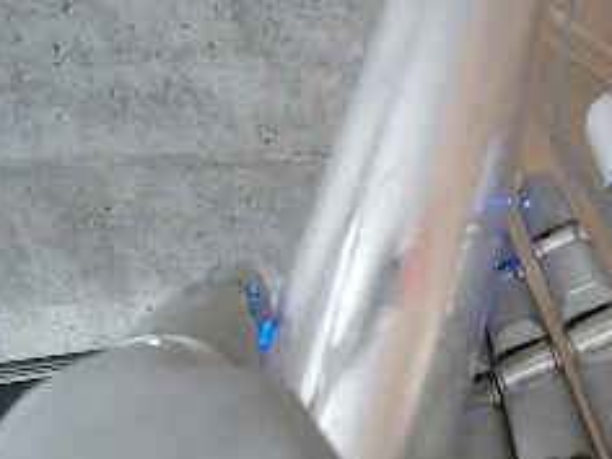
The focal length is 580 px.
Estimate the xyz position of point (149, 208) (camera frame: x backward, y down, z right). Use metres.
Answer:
(-0.816, -0.016, -0.180)

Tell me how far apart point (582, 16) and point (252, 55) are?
391 mm

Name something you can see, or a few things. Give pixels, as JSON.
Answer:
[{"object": "shiny tube", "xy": [434, 193]}]

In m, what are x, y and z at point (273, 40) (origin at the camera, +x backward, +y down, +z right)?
(-0.722, -0.188, -0.025)

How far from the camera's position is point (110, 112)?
30.31 inches

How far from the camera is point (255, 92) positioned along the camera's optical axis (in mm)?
746

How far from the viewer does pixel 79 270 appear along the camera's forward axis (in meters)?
0.86

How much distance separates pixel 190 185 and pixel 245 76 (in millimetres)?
144

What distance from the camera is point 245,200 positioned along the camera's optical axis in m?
0.80

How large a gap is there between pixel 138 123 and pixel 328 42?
0.767 feet

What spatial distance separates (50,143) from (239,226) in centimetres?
21.3

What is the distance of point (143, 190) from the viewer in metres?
0.81

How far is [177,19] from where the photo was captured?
2.373 ft

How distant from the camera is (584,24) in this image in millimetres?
436

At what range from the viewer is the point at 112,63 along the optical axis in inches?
29.40
